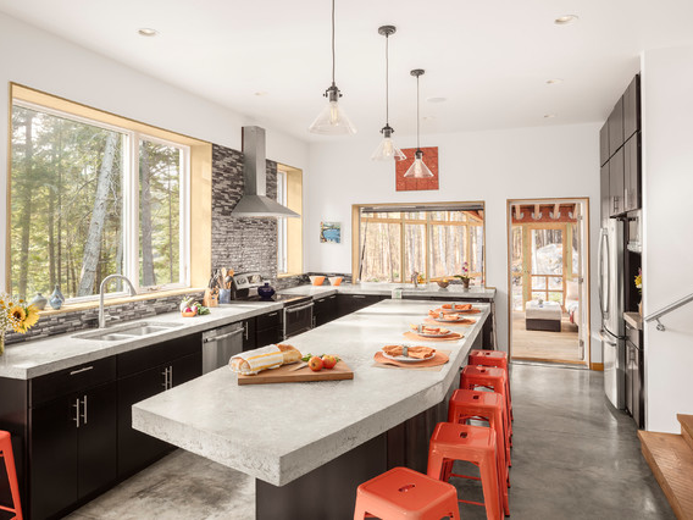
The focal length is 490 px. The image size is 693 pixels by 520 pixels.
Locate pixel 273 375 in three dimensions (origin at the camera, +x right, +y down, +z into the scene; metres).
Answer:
(-0.31, 0.49, 2.09)

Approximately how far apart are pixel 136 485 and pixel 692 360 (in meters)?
4.08

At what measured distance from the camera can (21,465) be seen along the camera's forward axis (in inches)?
97.7

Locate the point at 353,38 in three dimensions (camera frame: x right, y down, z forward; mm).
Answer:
(46, -1579, 3488)

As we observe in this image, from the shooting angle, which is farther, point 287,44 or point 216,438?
point 287,44

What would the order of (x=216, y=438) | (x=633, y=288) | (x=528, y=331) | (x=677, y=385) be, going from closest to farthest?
(x=216, y=438) → (x=677, y=385) → (x=633, y=288) → (x=528, y=331)

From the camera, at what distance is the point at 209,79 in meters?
4.34

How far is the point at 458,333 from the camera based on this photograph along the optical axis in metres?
3.05

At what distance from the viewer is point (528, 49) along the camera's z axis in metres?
3.74

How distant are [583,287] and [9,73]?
20.9 ft

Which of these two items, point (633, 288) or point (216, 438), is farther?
point (633, 288)

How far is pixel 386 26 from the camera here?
3.28 meters

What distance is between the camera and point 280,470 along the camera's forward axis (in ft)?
4.43

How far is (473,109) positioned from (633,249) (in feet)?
7.26

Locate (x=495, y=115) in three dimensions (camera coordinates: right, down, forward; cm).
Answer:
(171, -166, 568)

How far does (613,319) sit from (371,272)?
3385 mm

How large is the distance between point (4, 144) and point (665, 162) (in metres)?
4.66

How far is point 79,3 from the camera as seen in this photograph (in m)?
2.88

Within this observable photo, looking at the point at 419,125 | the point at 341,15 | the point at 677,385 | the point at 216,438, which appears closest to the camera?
the point at 216,438

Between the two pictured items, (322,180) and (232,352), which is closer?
(232,352)

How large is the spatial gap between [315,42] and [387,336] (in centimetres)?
218

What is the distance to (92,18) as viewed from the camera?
10.1 ft

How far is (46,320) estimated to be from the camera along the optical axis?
10.6 ft
